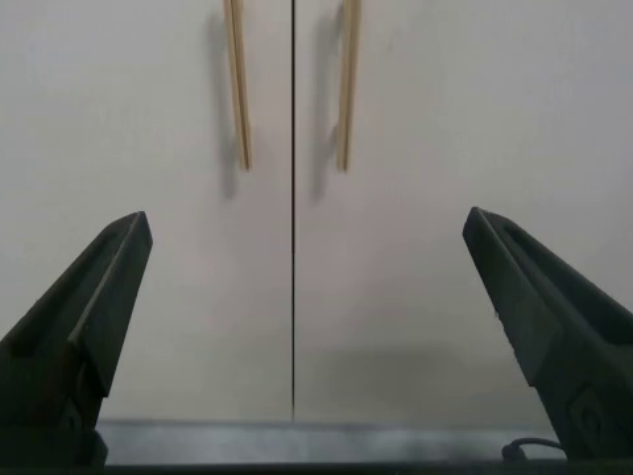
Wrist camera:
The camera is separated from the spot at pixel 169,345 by fifty-three centimetres.
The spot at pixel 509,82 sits thirty-four centimetres from the camera.
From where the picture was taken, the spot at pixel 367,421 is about sixty-nine centimetres away.
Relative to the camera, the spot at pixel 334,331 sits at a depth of fifty-three centimetres.
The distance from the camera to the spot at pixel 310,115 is thirty-five centimetres.
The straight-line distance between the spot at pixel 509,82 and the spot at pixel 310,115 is fifteen centimetres.
